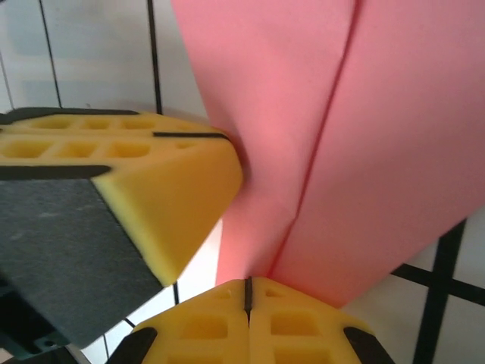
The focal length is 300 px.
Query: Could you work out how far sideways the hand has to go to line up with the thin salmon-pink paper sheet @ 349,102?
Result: Estimate: 22 mm right.
